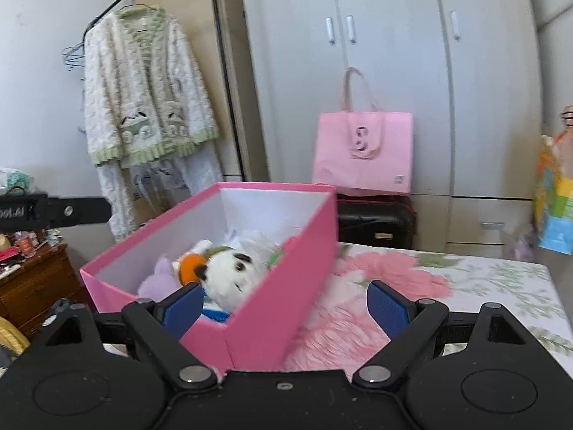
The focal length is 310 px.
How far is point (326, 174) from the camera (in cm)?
97.4
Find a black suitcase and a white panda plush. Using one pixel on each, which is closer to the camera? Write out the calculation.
Black suitcase: pixel (385, 219), depth ≈ 87.9 cm
White panda plush: pixel (231, 275), depth ≈ 30.6 cm
Compare the depths: 30.6 < 87.9
Closer: white panda plush
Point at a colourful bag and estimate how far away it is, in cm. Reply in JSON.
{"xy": [364, 151], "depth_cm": 91.8}
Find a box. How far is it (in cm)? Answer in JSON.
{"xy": [255, 337], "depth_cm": 23.4}
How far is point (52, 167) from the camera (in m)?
1.231
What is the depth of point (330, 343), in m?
0.306
